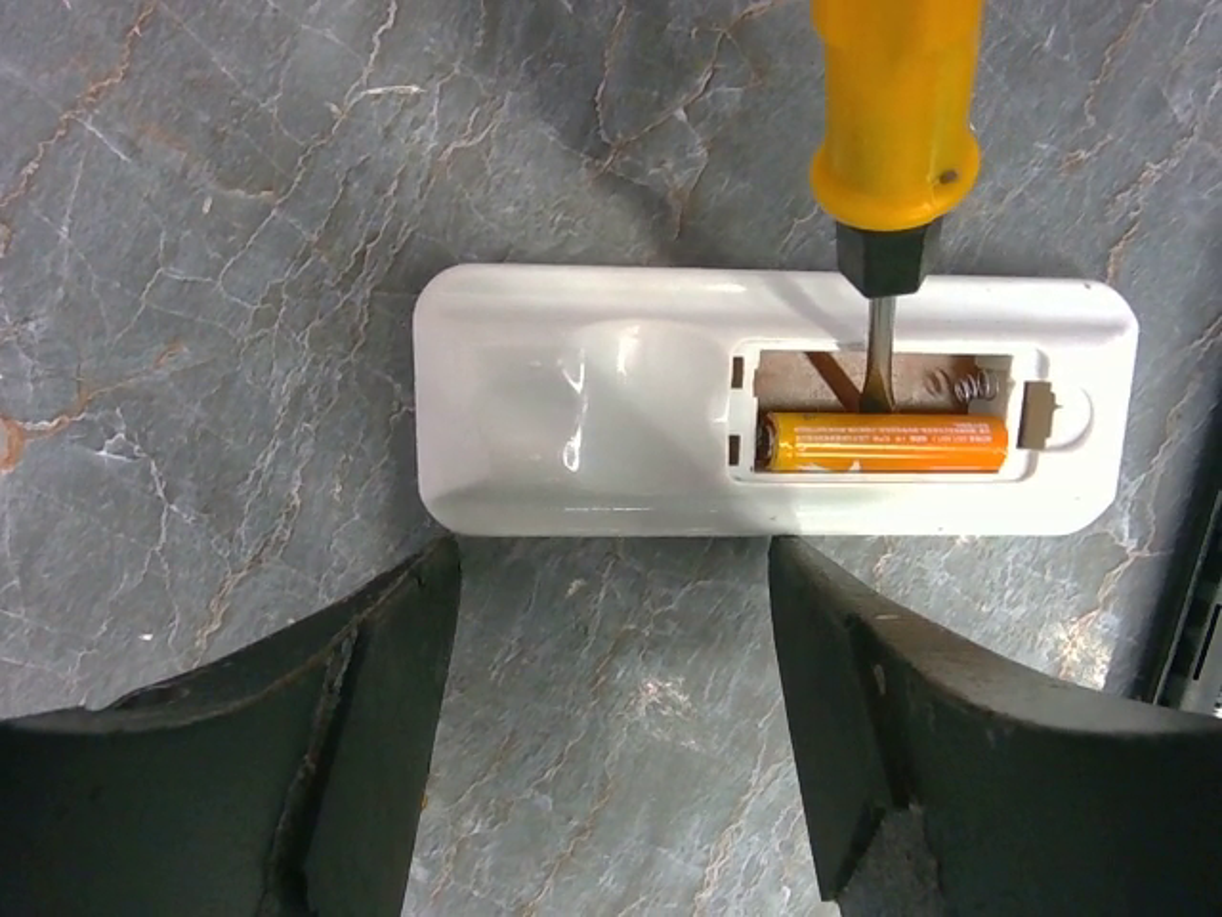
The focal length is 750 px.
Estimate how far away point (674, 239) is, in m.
0.14
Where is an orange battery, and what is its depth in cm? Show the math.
Position in the image: (795, 440)
Edge pixels: (758, 442), (1007, 442)
Size in pixels = 1007 - 758 = 249 px
True size ≈ 4.4 cm
Distance from the camera = focal length * true size / size in pixels = 750 * 4.4 / 249 = 13.3 cm
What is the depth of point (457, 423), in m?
0.14
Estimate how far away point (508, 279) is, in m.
0.13
